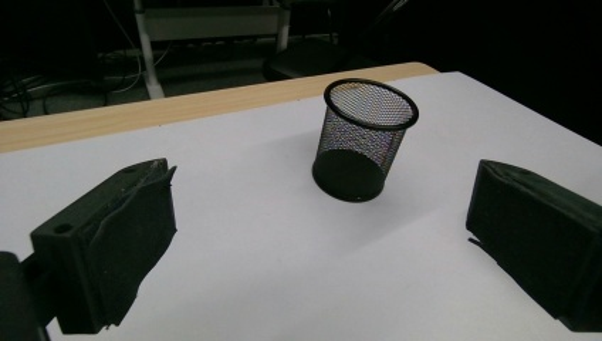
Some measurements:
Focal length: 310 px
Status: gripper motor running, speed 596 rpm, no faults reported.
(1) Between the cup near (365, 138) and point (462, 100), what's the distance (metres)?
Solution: approx 0.370 metres
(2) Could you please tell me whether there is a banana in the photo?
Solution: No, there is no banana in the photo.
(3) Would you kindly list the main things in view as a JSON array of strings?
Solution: ["black mesh holder", "white tabletop surface", "wooden table edge", "black gripper fingers", "cables"]
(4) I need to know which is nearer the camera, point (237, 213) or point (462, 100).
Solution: That's point (237, 213).
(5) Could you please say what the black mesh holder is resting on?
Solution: On the white tabletop surface.
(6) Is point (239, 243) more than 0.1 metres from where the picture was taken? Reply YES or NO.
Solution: YES
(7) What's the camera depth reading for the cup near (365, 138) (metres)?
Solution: Approximately 0.271 metres.
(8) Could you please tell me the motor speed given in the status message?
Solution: 596 rpm
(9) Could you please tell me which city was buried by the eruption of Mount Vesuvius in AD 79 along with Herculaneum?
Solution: Pompeii was buried along with Herculaneum in AD 79.
